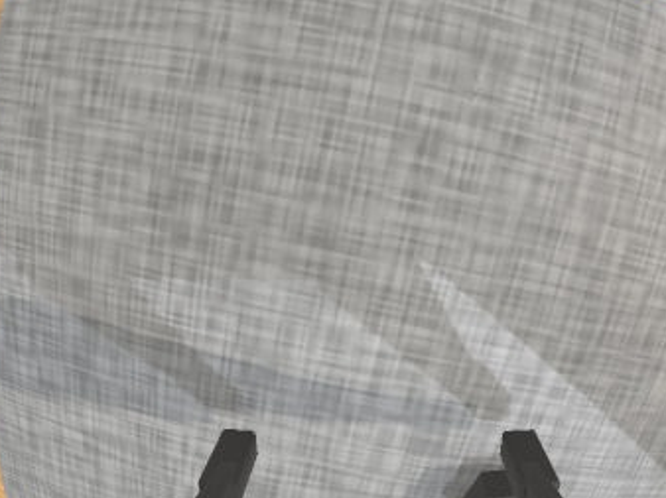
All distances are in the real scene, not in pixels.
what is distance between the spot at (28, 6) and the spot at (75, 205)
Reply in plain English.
I'd say 60 mm.
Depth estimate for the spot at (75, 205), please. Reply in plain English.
About 139 mm from the camera.
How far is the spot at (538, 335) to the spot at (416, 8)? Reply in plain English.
Best guess: 91 mm.
